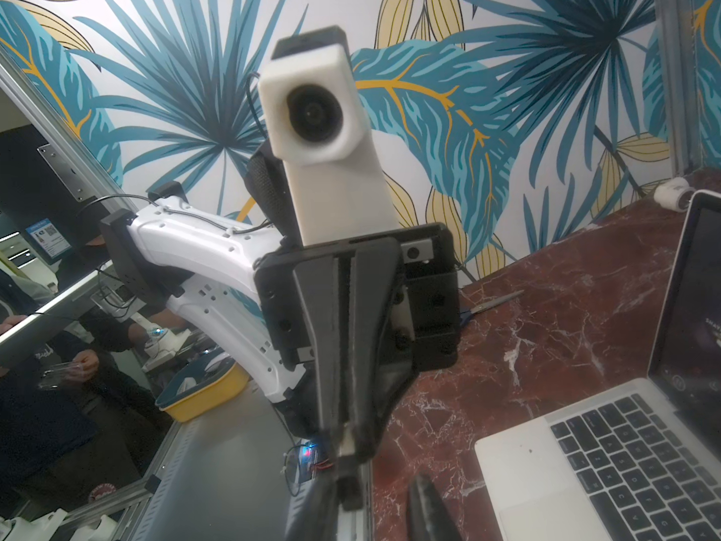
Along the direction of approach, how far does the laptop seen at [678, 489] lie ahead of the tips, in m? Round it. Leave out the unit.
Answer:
0.14
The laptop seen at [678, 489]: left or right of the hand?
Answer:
right
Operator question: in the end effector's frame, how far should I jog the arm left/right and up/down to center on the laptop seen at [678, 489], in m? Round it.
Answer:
0.28 to the right; 0.19 down
